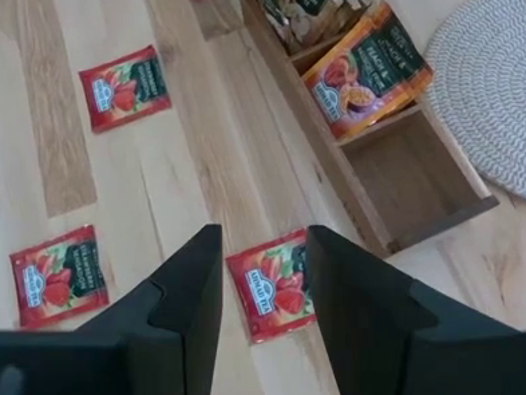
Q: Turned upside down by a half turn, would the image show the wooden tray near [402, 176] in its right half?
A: No.
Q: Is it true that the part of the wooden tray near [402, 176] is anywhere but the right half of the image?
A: No.
